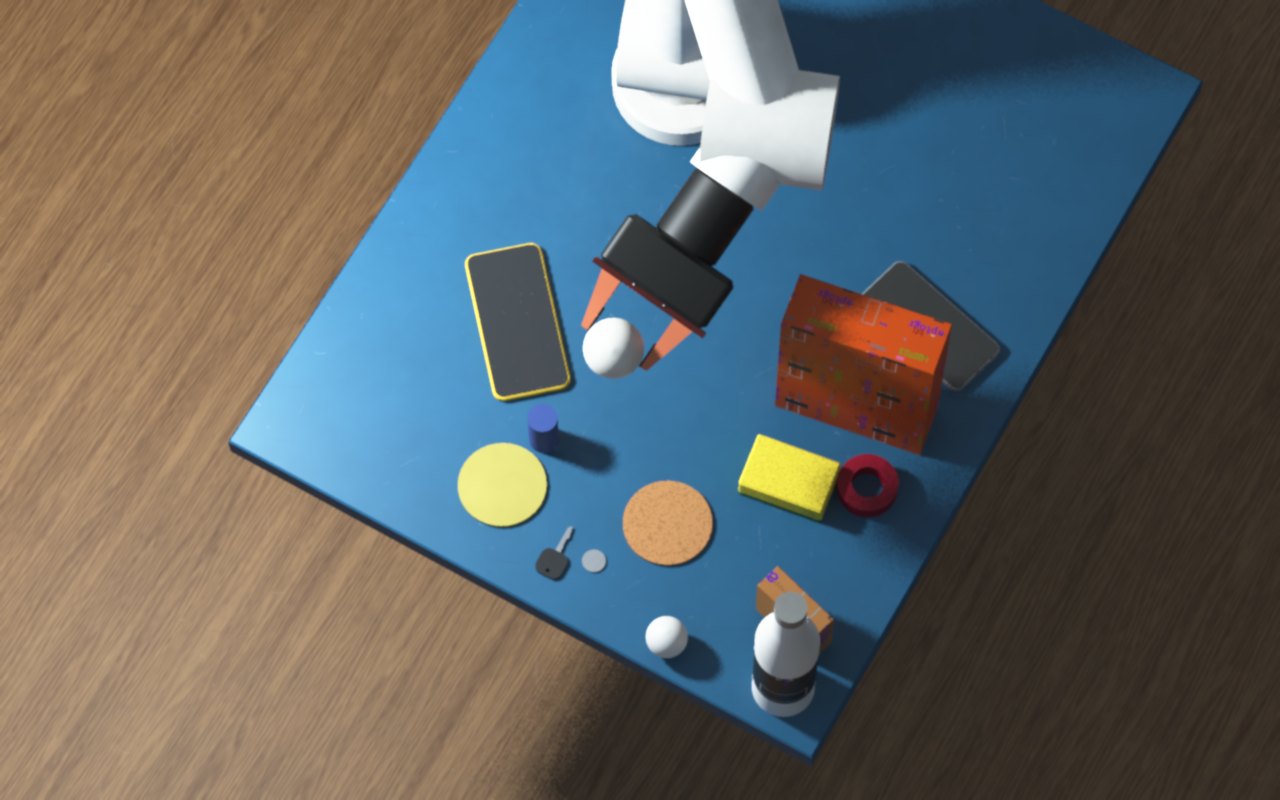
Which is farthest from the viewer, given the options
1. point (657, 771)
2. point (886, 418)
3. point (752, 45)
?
point (657, 771)

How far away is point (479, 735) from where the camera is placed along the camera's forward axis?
14.082 ft

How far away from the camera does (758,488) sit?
3.72 meters

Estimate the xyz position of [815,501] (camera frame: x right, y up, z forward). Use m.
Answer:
(0.170, -0.098, 3.719)

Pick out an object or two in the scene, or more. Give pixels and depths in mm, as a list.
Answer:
- ball [613, 348]: 3551 mm
- bottle [786, 658]: 3526 mm

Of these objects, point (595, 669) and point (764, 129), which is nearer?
point (764, 129)

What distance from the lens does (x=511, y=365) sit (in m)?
3.80

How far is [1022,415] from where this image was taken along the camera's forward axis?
443.5 centimetres

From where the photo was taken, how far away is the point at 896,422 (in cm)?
371.4

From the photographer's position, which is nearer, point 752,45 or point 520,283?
point 752,45

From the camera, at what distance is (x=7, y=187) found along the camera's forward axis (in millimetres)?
4552

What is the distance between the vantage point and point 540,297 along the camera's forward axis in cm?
382.6

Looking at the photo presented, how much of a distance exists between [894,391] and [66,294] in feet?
4.11

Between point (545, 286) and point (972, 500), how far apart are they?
2.533 feet

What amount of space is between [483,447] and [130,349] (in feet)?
2.74

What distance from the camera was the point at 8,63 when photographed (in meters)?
4.61

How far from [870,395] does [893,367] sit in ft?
0.28

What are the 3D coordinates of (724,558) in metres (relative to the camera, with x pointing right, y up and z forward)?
(0.082, -0.154, 3.729)
